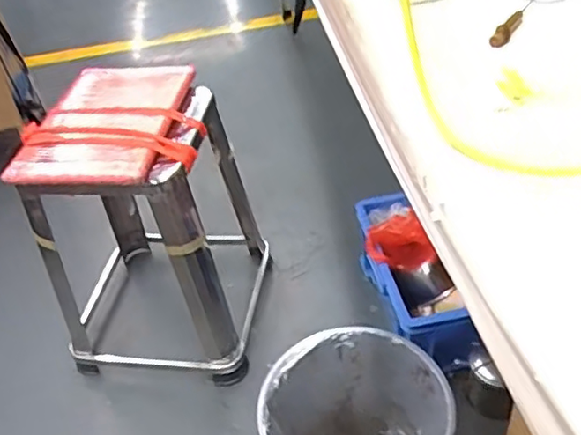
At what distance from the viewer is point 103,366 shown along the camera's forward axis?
1310 millimetres

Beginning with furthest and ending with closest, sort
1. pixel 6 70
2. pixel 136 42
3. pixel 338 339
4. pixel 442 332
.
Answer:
pixel 136 42 → pixel 6 70 → pixel 442 332 → pixel 338 339

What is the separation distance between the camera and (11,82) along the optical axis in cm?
228.6

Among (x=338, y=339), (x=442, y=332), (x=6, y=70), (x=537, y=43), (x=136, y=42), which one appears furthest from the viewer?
(x=136, y=42)

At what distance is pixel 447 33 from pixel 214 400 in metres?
0.993

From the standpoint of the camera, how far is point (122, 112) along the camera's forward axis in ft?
3.599

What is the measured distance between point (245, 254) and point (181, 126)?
0.513m

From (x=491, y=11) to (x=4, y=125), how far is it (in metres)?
1.678

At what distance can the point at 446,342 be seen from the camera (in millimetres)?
1127

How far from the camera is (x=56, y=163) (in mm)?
1001

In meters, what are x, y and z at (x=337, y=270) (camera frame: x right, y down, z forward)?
(0.112, 0.128, 1.470)

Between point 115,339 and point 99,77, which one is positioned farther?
point 115,339

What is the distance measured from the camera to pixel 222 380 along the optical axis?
1298 mm

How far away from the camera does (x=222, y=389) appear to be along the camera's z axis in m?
1.326

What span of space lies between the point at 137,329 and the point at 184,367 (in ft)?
0.889

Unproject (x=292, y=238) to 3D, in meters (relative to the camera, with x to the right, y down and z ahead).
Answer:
(0.004, 0.053, 1.555)

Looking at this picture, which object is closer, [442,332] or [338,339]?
[338,339]

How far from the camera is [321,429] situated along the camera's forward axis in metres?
1.061

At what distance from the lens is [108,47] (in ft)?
8.786

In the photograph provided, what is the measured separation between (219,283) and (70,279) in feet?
1.203

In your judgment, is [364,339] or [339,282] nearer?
[364,339]

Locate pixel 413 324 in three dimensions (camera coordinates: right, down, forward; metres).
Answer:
(0.226, 0.197, 1.127)

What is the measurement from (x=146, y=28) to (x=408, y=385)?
220.4 cm
